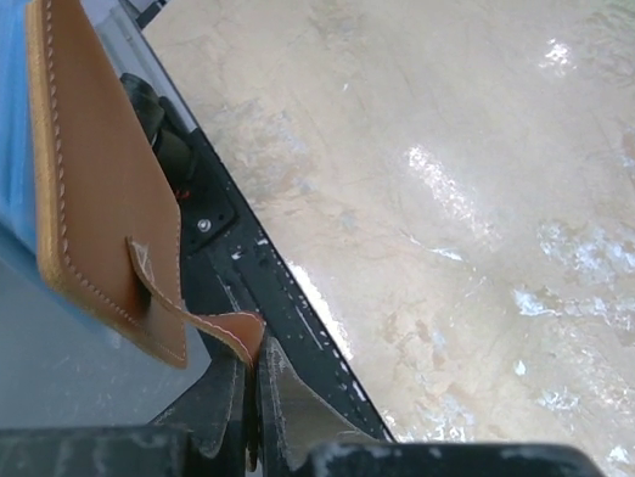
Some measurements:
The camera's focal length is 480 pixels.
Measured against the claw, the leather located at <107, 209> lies left.
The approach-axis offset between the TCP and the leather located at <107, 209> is 0.6 centimetres.
